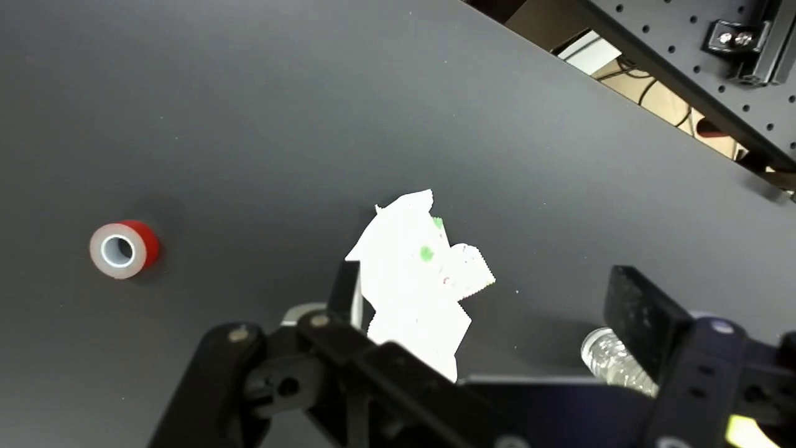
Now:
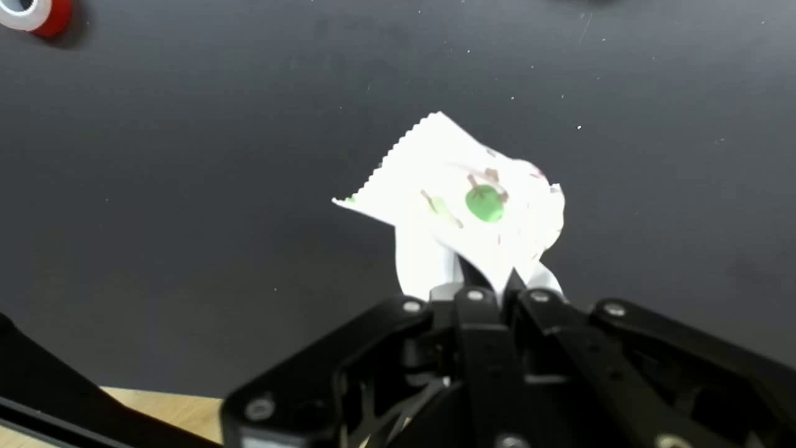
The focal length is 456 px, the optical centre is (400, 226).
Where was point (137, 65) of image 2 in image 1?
[191, 311]
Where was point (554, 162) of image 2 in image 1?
out of view
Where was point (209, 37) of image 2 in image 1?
[256, 309]
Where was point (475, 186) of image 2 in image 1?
out of view
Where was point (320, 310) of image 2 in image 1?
out of view
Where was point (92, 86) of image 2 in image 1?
[148, 315]
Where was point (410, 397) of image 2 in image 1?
on the gripper
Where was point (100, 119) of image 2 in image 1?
[144, 339]
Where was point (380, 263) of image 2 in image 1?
out of view
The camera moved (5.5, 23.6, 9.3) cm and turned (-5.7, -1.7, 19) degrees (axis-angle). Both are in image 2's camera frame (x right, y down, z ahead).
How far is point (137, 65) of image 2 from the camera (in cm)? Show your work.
Match in image 1: (191, 311)
Lens distortion: small
With the camera's turn undone = (191, 311) rotated by (5.7, 1.7, -19) degrees = (241, 324)
Disparity in y = 324 − 65 = 259 px
Pixels from centre = 324 − 226 = 98 px
Depth = (focal length × move down − pixels from centre × move ahead) ÷ disparity = (456 × 23.6 − 98 × 9.3) ÷ 259 = (10761.6 − 911.4) ÷ 259 = 9850.2 ÷ 259 = 38.0 cm
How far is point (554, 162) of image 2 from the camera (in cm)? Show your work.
Match in image 1: out of view, so can't triangulate
Estimated depth ≈ 42.8 cm
